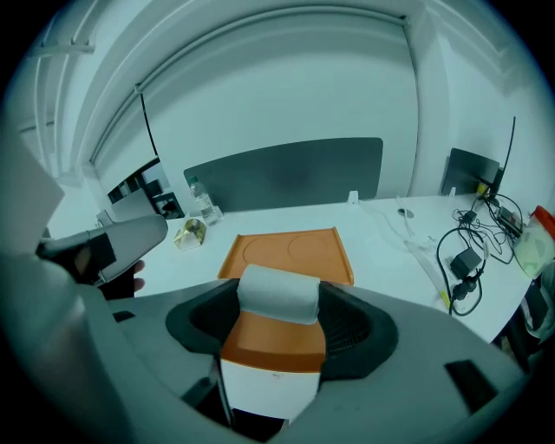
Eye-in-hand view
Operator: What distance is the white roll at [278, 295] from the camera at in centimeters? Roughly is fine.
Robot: Maybe 8 cm.
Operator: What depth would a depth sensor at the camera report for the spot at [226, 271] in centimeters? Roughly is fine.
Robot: I'd say 25 cm.
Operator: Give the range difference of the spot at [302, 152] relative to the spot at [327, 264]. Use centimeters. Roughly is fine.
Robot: By about 19 cm.
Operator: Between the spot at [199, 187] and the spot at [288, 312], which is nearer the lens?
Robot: I'd say the spot at [288, 312].
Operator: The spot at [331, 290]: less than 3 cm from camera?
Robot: No.
